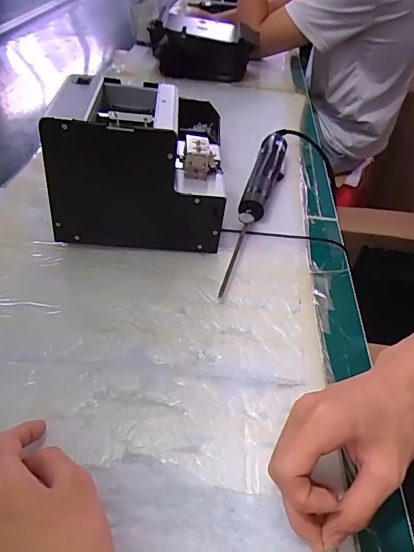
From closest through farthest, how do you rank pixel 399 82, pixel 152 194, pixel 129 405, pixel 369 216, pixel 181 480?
pixel 181 480
pixel 129 405
pixel 152 194
pixel 399 82
pixel 369 216

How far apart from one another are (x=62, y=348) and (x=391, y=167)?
68.62 inches

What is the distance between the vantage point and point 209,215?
45.7 cm

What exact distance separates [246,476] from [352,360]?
6.26 inches

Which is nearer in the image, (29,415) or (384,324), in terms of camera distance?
(29,415)

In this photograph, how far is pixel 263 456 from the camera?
0.31m

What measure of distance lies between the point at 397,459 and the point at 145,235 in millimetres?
321

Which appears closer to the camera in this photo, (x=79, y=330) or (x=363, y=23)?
(x=79, y=330)

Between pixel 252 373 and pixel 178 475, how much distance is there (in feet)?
0.35

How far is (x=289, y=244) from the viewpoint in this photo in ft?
1.69

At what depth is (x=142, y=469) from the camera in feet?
0.99

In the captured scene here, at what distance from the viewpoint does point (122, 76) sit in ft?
3.04

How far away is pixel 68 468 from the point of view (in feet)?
0.87

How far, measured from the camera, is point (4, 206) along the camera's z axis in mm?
518

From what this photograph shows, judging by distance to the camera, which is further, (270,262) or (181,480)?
(270,262)

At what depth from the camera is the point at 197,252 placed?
0.49 m

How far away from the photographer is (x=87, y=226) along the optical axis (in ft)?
1.51

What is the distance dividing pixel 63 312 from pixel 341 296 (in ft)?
0.94

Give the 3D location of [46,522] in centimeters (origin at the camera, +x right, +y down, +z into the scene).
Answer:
(-8.4, 12.9, 22.5)

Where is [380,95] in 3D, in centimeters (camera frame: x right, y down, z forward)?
(44.7, -46.5, 110.5)

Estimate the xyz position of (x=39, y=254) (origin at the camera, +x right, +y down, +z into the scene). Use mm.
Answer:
(-180, -23, 460)

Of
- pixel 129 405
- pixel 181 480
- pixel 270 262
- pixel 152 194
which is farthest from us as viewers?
pixel 270 262

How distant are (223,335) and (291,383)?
0.07 meters
